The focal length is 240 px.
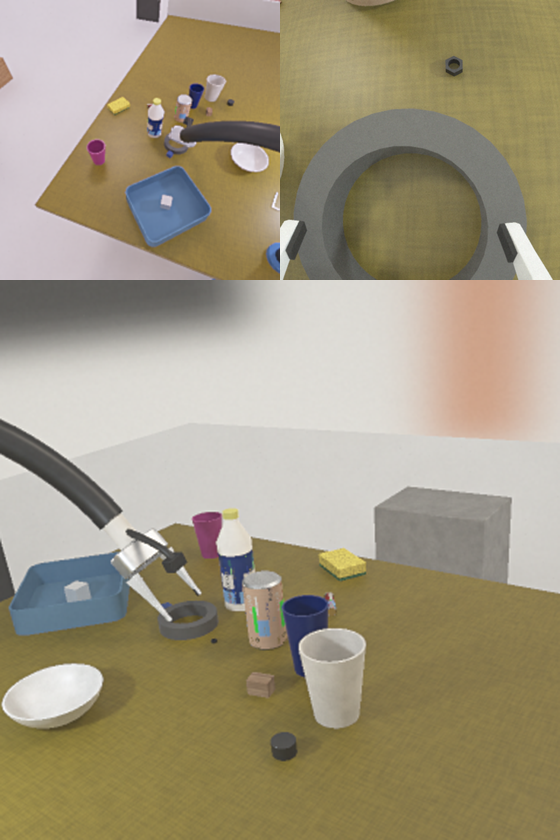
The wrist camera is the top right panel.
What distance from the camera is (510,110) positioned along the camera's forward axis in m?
0.128

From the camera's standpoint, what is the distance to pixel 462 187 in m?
0.124

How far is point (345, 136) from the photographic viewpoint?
0.366 feet

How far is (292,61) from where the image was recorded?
155 mm

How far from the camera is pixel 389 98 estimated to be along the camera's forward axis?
0.138m

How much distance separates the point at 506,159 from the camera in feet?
0.405

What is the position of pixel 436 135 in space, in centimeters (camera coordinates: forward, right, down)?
(10.6, 0.7, -0.2)

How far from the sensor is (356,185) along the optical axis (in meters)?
0.131

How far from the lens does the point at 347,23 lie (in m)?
0.154

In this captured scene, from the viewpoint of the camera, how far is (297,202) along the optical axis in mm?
109
